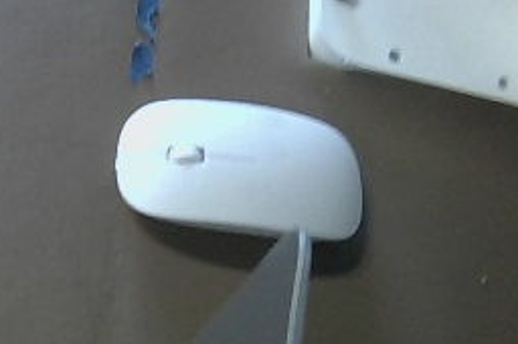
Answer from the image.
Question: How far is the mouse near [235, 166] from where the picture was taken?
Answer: around 39.4 centimeters

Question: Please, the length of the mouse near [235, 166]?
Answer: around 10.9 centimeters

